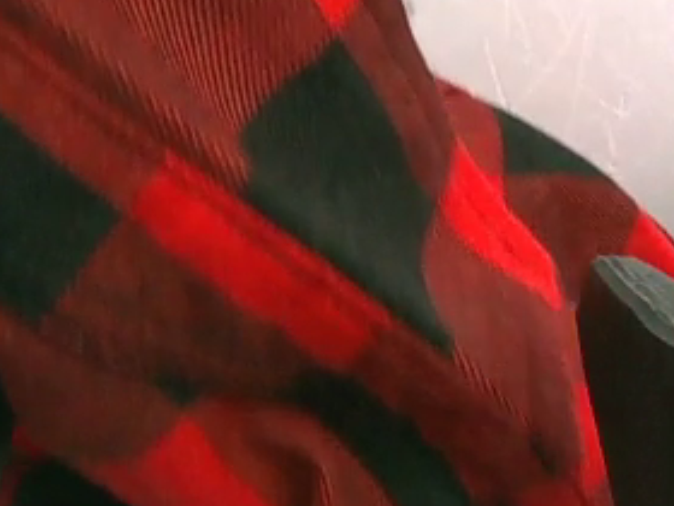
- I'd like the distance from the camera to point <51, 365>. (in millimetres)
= 117
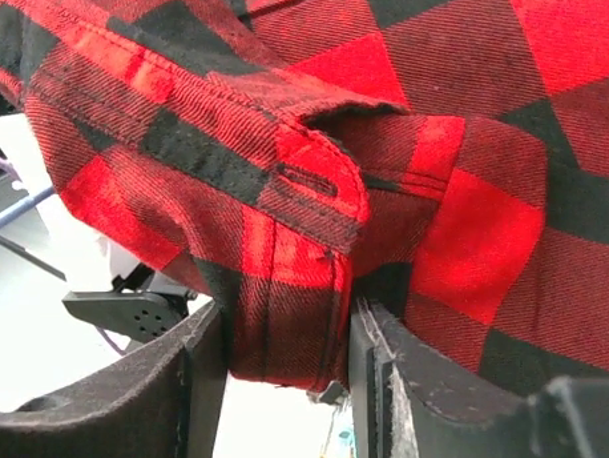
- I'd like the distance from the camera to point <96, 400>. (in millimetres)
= 73
